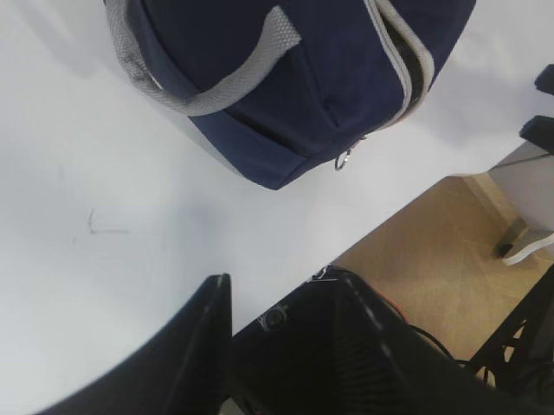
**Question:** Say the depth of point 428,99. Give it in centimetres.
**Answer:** approx. 47.5 cm

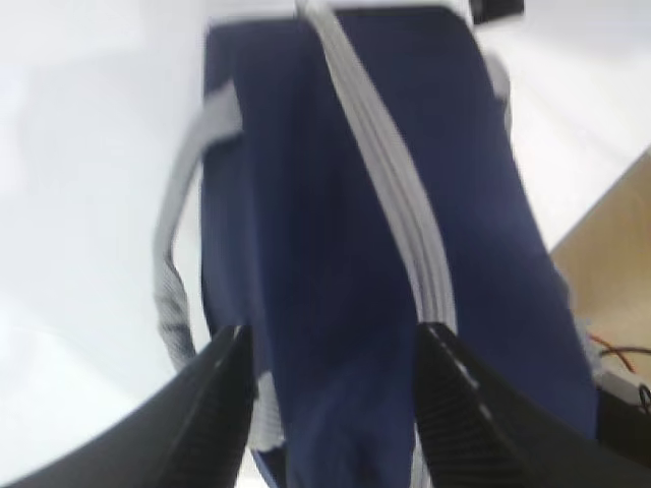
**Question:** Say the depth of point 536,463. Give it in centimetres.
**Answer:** approx. 6.5 cm

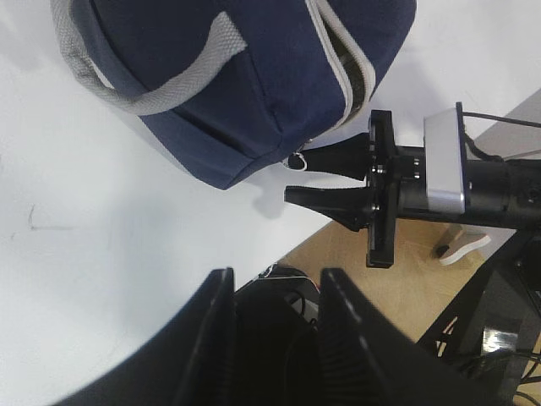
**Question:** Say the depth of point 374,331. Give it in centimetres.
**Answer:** approx. 8.4 cm

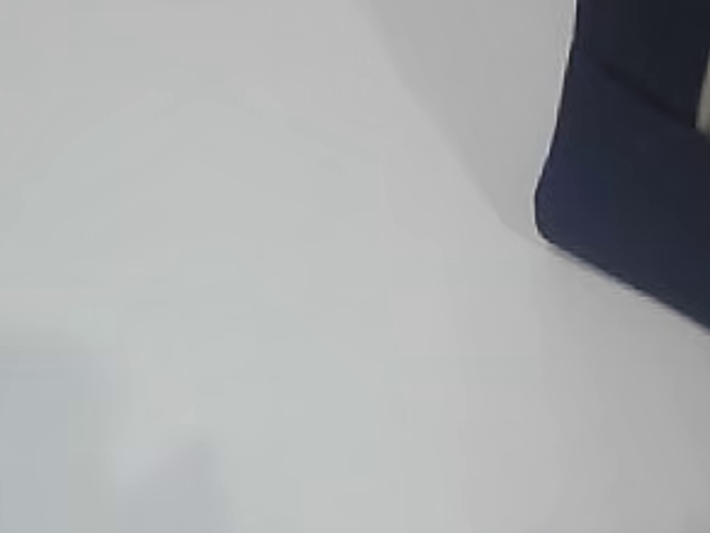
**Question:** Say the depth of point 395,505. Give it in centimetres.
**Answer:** approx. 32.2 cm

